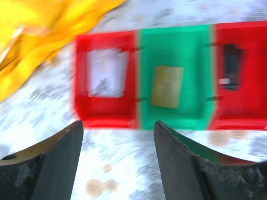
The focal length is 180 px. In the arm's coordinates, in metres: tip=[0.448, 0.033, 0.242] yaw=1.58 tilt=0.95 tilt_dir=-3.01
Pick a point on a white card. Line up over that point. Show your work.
White card: pixel (107, 73)
Where the gripper would land: (134, 118)
Error right in the picture ≈ -0.063 m
Error up in the picture ≈ 0.096 m
Picture right, in the arm's axes = (cos(yaw), sin(yaw)) = (cos(1.58), sin(1.58)) = (-0.009, 1.000)
Picture up, in the arm's axes = (-sin(yaw), cos(yaw)) = (-1.000, -0.009)
Move = error right * picture right + error up * picture up = -0.063 * (-0.009, 1.000) + 0.096 * (-1.000, -0.009) = (-0.095, -0.064) m
New position = tip + move = (0.448, 0.033) + (-0.095, -0.064) = (0.353, -0.031) m
Length of the move = sqrt((-0.095)^2 + (-0.064)^2) = 0.115 m
Lined up already (within 0.02 m)? 0.115 >= 0.02, so no
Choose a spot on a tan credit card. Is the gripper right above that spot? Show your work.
Tan credit card: pixel (166, 86)
Where the gripper would land: (134, 118)
Error right in the picture ≈ 0.063 m
Error up in the picture ≈ 0.063 m
Picture right, in the arm's axes = (cos(yaw), sin(yaw)) = (cos(1.58), sin(1.58)) = (-0.009, 1.000)
Picture up, in the arm's axes = (-sin(yaw), cos(yaw)) = (-1.000, -0.009)
Move = error right * picture right + error up * picture up = 0.063 * (-0.009, 1.000) + 0.063 * (-1.000, -0.009) = (-0.064, 0.062) m
New position = tip + move = (0.448, 0.033) + (-0.064, 0.062) = (0.384, 0.095) m
Length of the move = sqrt((-0.064)^2 + 0.062^2) = 0.089 m
Lined up (within 0.02 m)? 0.089 >= 0.02, so no
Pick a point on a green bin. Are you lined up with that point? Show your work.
Green bin: pixel (175, 117)
Where the gripper would land: (134, 118)
Error right in the picture ≈ 0.076 m
Error up in the picture ≈ 0.002 m
Picture right, in the arm's axes = (cos(yaw), sin(yaw)) = (cos(1.58), sin(1.58)) = (-0.009, 1.000)
Picture up, in the arm's axes = (-sin(yaw), cos(yaw)) = (-1.000, -0.009)
Move = error right * picture right + error up * picture up = 0.076 * (-0.009, 1.000) + 0.002 * (-1.000, -0.009) = (-0.003, 0.076) m
New position = tip + move = (0.448, 0.033) + (-0.003, 0.076) = (0.445, 0.109) m
Length of the move = sqrt((-0.003)^2 + 0.076^2) = 0.076 m
Lined up (within 0.02 m)? 0.076 >= 0.02, so no
